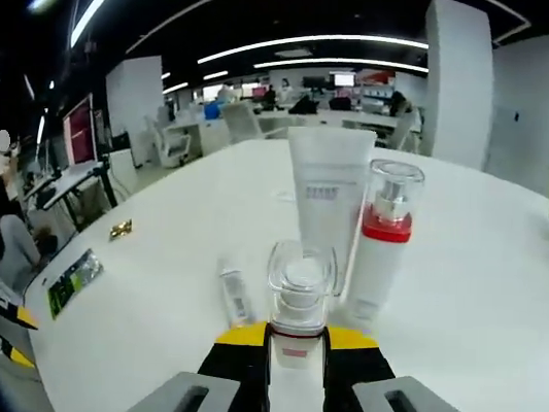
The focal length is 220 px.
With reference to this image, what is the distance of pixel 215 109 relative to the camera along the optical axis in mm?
2645

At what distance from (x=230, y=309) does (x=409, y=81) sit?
213.04 inches

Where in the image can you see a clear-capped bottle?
[301,313]

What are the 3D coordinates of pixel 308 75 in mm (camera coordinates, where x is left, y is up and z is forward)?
(-710, 3050, 4372)

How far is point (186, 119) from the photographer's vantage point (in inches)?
113.67

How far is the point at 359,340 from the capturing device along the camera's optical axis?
7.5 centimetres

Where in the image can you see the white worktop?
(486,307)

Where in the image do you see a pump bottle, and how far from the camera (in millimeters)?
(383,245), 132 millimeters

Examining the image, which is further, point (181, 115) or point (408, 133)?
point (181, 115)

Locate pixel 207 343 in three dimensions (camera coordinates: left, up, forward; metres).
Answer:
(0.074, -0.142, 0.189)

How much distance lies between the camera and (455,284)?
20.8 centimetres

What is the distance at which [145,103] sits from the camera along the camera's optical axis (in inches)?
134.66

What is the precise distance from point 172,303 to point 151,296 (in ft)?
0.13

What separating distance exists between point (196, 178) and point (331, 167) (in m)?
0.58

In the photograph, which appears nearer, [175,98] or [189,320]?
[189,320]

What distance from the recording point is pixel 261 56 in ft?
14.32

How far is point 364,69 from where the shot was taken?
12.864ft

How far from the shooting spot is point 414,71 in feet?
11.23

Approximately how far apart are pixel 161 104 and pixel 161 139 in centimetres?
178.1

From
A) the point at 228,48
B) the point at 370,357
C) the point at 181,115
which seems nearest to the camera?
the point at 370,357

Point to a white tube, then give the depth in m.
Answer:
(329, 199), 0.150 m
